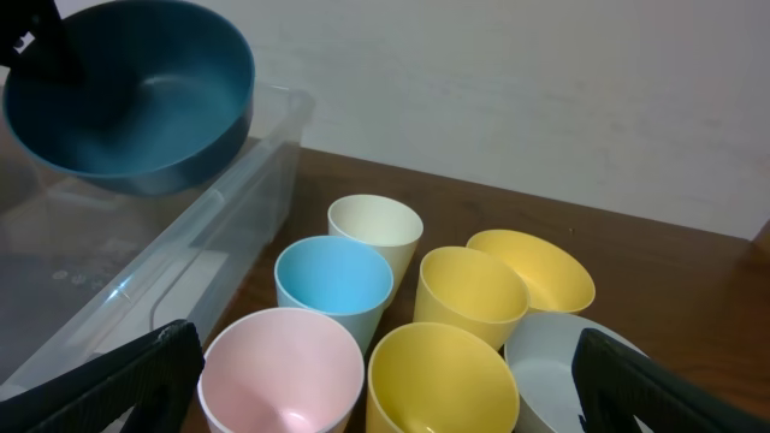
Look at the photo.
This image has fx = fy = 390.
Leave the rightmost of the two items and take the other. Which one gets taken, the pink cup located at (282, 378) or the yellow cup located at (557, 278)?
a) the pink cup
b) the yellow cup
a)
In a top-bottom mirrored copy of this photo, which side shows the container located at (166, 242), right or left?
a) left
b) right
a)
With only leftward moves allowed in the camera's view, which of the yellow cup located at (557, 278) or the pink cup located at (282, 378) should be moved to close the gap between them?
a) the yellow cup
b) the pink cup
a)
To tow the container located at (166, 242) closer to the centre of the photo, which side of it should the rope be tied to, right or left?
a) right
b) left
a)
